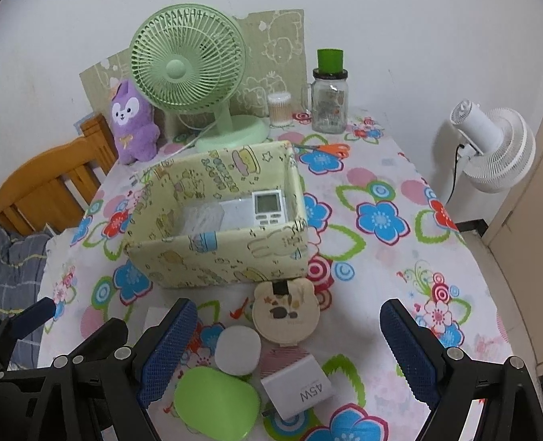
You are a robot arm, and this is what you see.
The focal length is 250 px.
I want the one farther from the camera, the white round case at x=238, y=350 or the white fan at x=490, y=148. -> white fan
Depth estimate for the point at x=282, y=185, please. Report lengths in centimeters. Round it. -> 36
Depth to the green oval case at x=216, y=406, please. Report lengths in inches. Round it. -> 7
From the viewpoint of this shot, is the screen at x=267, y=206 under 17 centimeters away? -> Nope.
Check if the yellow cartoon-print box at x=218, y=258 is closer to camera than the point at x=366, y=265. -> Yep.
